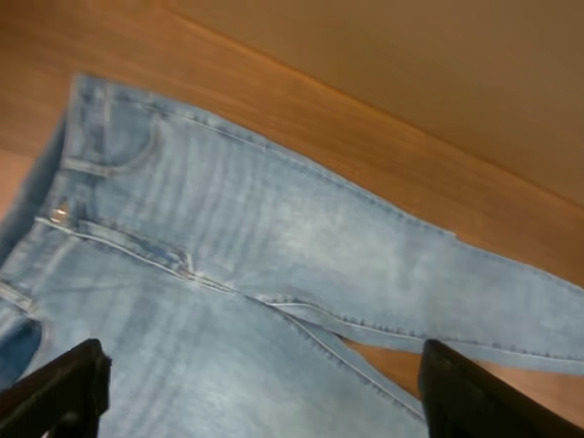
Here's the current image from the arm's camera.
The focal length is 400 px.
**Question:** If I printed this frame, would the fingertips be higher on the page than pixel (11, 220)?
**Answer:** no

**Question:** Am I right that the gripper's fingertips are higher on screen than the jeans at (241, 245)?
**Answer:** no

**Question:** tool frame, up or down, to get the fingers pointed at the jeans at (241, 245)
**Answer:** down

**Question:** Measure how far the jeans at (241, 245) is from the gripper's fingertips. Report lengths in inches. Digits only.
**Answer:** 16.4

